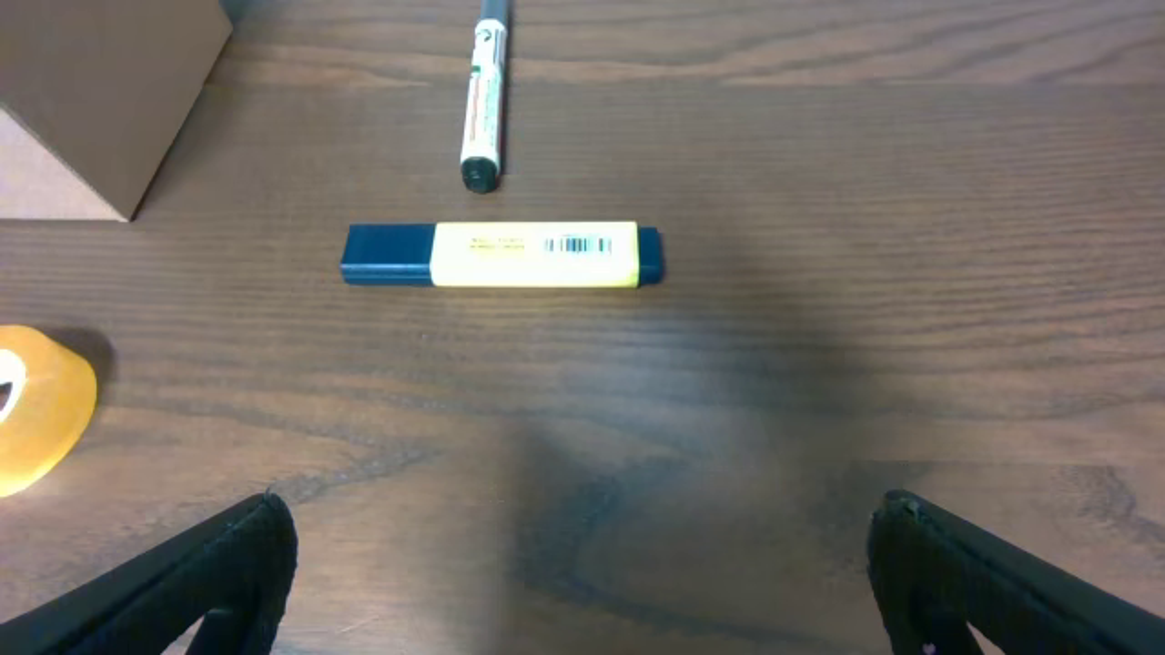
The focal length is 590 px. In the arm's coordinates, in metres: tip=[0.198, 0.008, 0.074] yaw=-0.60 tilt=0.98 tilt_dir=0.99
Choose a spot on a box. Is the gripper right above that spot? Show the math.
Box: pixel (106, 60)
Spot straight below the gripper: (588, 604)
Offset right in the picture ≈ -0.191 m
Offset up in the picture ≈ 0.192 m
Picture right, in the arm's axes = (cos(yaw), sin(yaw)) = (cos(-0.60), sin(-0.60)) = (0.825, -0.565)
Picture up, in the arm's axes = (-sin(yaw), cos(yaw)) = (0.565, 0.825)
Move = offset right × picture right + offset up × picture up = -0.191 × (0.825, -0.565) + 0.192 × (0.565, 0.825) = (-0.049, 0.266) m
New position = tip + move = (0.198, 0.008) + (-0.049, 0.266) = (0.149, 0.274) m
Distance to move = √((-0.049)² + 0.266²) = 0.270 m
Lined up (within 0.02 m)? 0.270 ≥ 0.02, so no
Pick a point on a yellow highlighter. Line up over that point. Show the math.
Yellow highlighter: pixel (430, 253)
Spot straight below the gripper: (588, 604)
Offset right in the picture ≈ -0.056 m
Offset up in the picture ≈ 0.114 m
Picture right, in the arm's axes = (cos(yaw), sin(yaw)) = (cos(-0.60), sin(-0.60)) = (0.825, -0.565)
Picture up, in the arm's axes = (-sin(yaw), cos(yaw)) = (0.565, 0.825)
Move = offset right × picture right + offset up × picture up = -0.056 × (0.825, -0.565) + 0.114 × (0.565, 0.825) = (0.018, 0.126) m
New position = tip + move = (0.198, 0.008) + (0.018, 0.126) = (0.216, 0.134) m
Distance to move = √(0.018² + 0.126²) = 0.127 m
Lined up already (within 0.02 m)? 0.127 ≥ 0.02, so no
